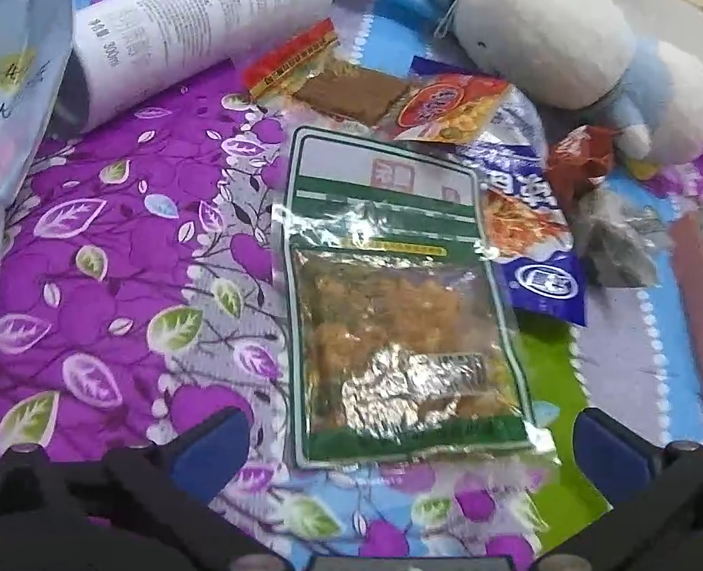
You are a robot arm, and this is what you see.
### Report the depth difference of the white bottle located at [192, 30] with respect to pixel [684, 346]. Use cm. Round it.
-4

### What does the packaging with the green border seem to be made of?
Clear, shiny plastic

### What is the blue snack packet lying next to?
It is next to the clear packet with the green border, partly tucked behind it.

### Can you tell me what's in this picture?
Several snack packets, a white bottle and a plush toy lie on a colourful leaf-patterned fabric, with a gripper's dark jaws at the bottom edge.

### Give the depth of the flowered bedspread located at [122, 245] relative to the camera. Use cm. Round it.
19

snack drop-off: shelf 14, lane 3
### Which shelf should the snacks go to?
Shelf 14

